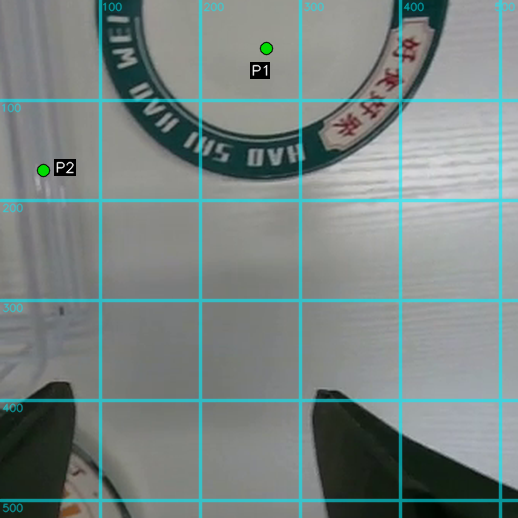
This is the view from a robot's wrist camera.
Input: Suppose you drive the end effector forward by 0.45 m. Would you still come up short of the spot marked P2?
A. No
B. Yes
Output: A. No
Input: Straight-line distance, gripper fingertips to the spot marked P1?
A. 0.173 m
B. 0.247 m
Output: B. 0.247 m
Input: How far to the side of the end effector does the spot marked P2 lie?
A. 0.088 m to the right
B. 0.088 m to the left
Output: B. 0.088 m to the left
